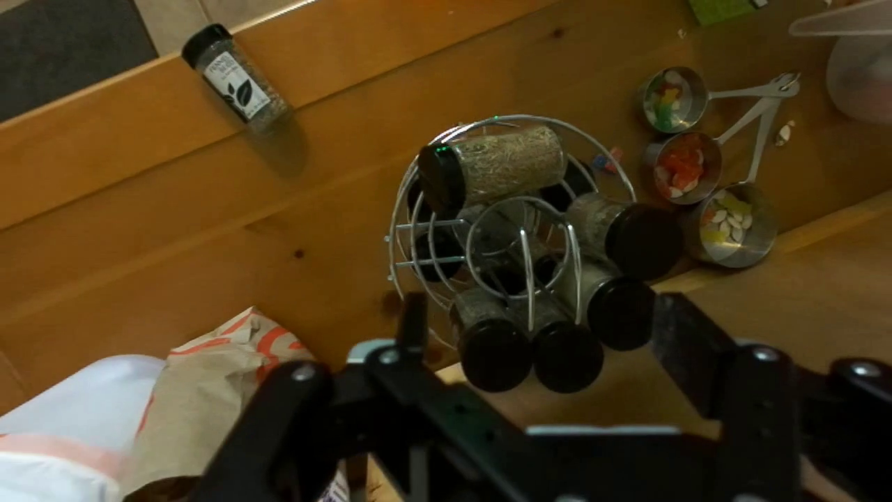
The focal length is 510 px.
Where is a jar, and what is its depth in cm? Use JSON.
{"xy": [214, 58], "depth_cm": 42.2}
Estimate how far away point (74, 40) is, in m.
1.224
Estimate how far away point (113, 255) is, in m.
0.501
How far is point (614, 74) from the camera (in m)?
0.503
